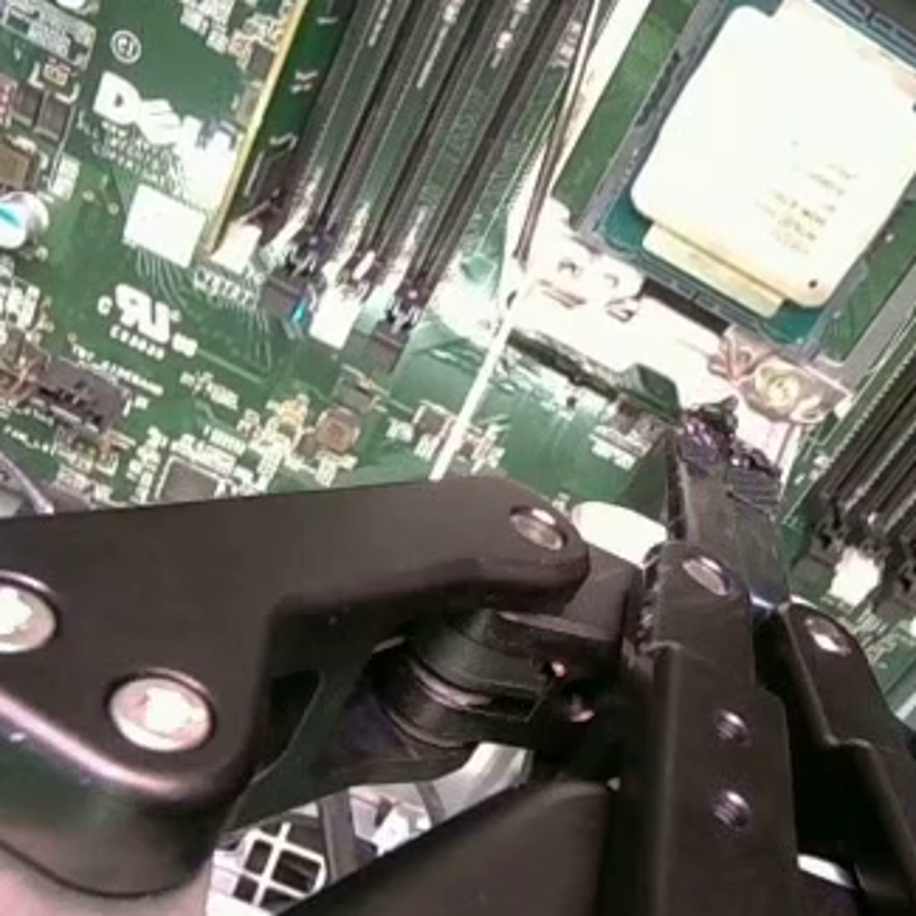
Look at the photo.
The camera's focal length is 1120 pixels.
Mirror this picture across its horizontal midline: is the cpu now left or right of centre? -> Right
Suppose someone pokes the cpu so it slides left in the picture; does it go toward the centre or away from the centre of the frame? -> Toward the centre
